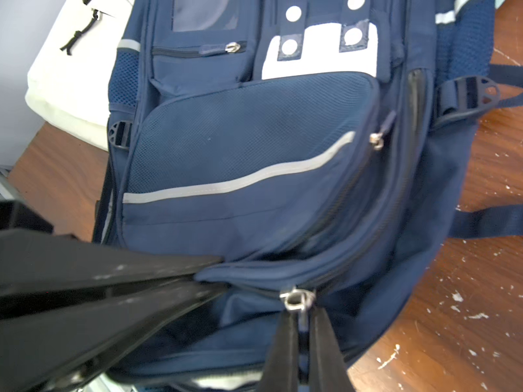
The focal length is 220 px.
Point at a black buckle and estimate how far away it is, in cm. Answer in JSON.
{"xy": [463, 100], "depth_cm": 14.4}
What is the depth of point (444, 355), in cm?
18.2
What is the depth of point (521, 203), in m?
0.184
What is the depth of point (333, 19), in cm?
16.7
